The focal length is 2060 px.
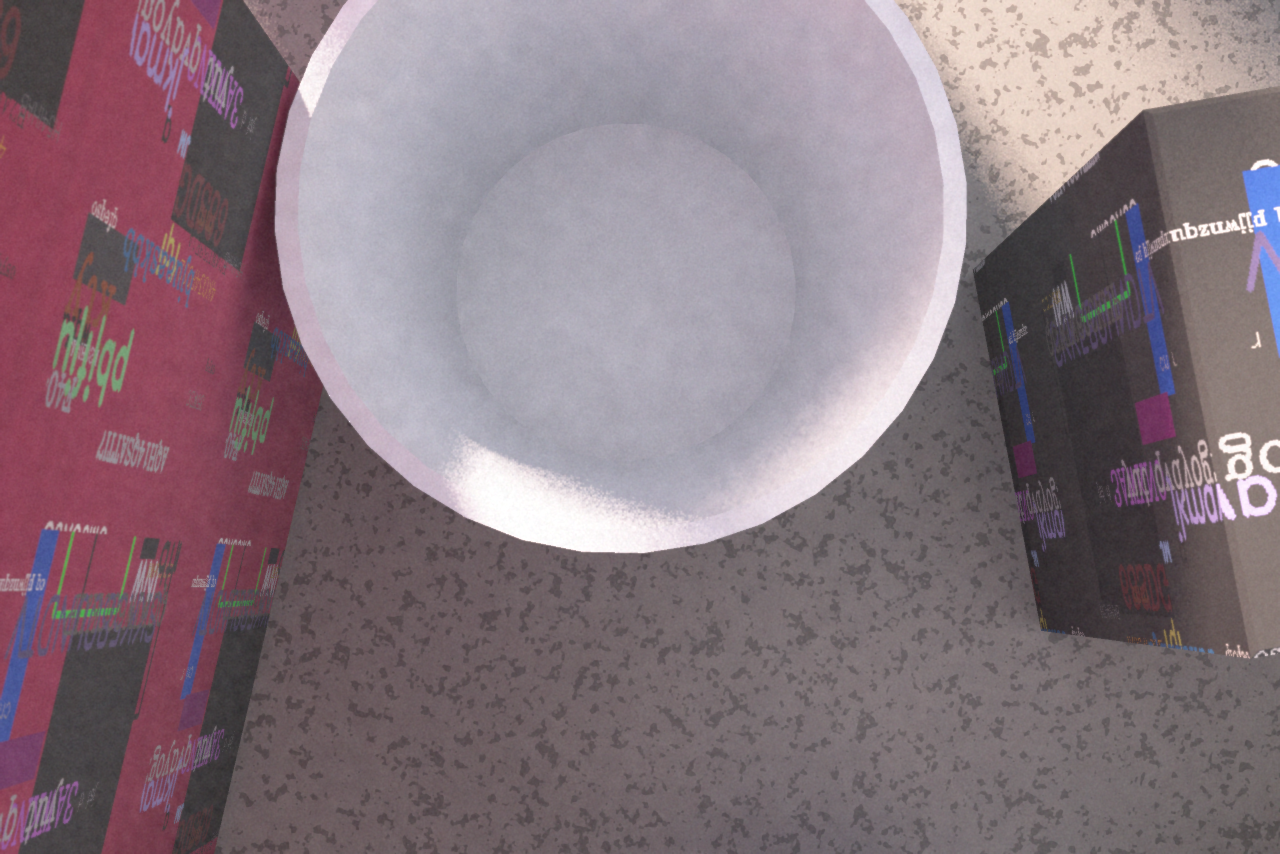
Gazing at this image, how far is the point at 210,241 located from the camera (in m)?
0.250

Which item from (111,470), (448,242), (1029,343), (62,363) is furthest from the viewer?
(448,242)

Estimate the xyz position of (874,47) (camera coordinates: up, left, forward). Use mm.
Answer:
(51, -32, 278)

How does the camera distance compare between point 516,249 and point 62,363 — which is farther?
point 516,249

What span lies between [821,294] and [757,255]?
2.2 cm

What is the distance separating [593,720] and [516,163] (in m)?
0.095

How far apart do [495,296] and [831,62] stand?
0.082 metres

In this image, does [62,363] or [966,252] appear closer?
[62,363]

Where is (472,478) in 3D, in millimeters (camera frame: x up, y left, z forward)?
(-7, 23, 277)

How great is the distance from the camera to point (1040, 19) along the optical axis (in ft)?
1.167

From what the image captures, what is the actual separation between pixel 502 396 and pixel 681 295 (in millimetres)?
35

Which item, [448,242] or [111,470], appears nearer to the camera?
[111,470]

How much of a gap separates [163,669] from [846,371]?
0.104 meters

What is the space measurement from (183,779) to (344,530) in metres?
0.059

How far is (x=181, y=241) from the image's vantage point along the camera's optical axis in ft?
0.776

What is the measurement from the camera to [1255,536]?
0.227 meters

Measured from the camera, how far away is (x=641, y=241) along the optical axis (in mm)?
349

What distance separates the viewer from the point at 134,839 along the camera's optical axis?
0.921ft

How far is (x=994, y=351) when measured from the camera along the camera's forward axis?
34.5cm

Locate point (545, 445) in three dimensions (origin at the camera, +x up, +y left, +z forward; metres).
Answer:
(-0.003, 0.016, 0.340)

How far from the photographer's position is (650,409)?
1.137ft

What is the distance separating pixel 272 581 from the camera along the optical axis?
342mm

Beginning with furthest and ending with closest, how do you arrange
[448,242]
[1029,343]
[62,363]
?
[448,242] > [1029,343] > [62,363]
